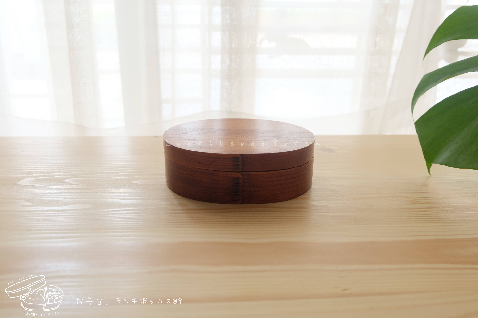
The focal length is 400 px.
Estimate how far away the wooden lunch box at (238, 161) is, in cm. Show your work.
Opposite edges: (164, 158), (313, 158)
Physical size ≈ 18.0 cm
Size in pixels = 313 - 164 = 149 px
Distance = focal length * physical size / size in pixels = 400 * 18.0 / 149 = 48.3 cm
